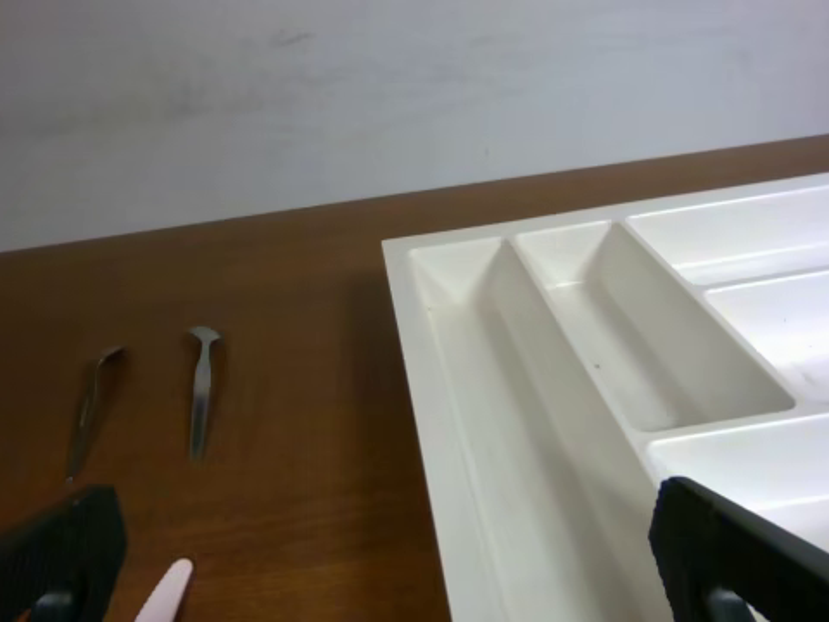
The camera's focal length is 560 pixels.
**Would swinging the camera right bring the tray at pixel [691, 336] closer to the middle of the image?**
Yes

**One statement says the metal utensil at pixel [82, 434] is right of the image centre; another says it is left. Which should be rejected, the second or the first?**
The first

**Does the part of the tray at pixel [691, 336] fall inside the right half of the frame?**
Yes

**If the gripper and the metal utensil at pixel [82, 434] were listed in the camera's left-to-right order, would the metal utensil at pixel [82, 434] come first?**
Yes

